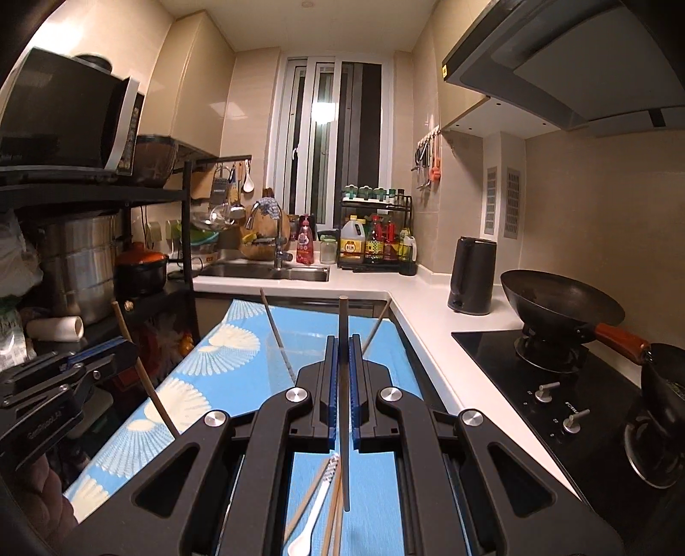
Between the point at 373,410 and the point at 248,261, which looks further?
the point at 248,261

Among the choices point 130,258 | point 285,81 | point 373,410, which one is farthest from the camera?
point 285,81

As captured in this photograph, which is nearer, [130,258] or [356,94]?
[130,258]

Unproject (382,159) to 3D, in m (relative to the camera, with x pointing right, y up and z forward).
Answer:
(0.249, 0.752, 1.497)

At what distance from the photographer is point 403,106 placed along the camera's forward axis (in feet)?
4.454

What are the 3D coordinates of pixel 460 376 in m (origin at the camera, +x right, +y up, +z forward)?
(0.229, -0.185, 0.448)

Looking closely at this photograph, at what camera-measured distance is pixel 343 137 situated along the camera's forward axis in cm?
147.8

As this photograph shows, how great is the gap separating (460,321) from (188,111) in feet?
4.770

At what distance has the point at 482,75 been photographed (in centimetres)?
45.9

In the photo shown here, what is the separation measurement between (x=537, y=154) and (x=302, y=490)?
1.263 m

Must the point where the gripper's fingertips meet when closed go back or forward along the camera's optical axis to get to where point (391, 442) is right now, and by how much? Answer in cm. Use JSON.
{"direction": "back", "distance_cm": 6.5}

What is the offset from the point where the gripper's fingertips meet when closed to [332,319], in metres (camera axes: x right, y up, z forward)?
(-0.030, -0.080, 0.661)

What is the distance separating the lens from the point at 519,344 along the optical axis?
538 millimetres

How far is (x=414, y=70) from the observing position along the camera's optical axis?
123.5 cm

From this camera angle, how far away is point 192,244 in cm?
126.7

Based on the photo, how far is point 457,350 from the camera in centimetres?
55.0

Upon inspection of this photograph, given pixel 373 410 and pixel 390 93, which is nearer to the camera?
pixel 373 410

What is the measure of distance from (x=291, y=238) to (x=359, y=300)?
26.89 inches

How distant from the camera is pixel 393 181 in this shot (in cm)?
148.8

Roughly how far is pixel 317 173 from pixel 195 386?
142.8 centimetres

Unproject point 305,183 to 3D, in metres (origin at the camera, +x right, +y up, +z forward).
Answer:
(-0.225, 0.608, 1.556)

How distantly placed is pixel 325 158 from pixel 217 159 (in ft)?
2.238

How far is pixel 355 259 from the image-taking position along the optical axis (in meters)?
1.377

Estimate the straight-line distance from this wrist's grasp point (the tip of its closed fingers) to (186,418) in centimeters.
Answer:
39.6

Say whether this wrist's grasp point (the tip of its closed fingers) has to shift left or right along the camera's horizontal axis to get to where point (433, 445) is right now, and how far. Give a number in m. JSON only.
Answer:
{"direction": "right", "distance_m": 0.022}

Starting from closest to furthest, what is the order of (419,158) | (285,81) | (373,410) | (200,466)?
(200,466)
(373,410)
(419,158)
(285,81)

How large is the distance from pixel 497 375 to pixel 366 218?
113.4 cm
